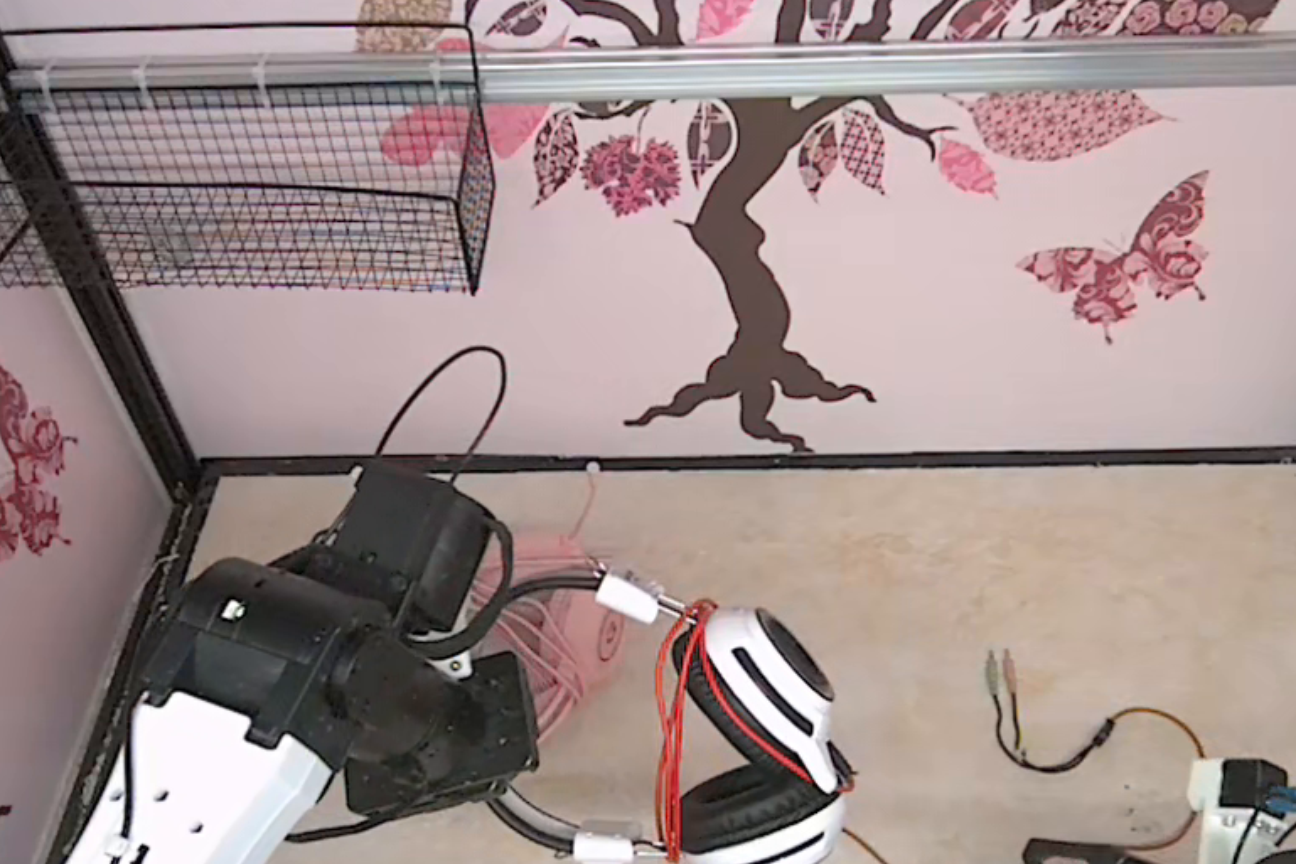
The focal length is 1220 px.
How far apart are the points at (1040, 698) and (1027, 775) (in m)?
0.08
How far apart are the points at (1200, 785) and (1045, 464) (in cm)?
58.6
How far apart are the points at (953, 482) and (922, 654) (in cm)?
21.5
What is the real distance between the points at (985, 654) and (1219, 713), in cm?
20.1
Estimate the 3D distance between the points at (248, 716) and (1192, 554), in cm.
95.8
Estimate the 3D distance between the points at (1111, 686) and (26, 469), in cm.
93.5
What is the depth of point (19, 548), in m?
1.00
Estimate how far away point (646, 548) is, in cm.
116.3
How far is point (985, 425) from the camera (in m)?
1.26
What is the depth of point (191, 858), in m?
0.43
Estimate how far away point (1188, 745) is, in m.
1.03
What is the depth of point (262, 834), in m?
0.46
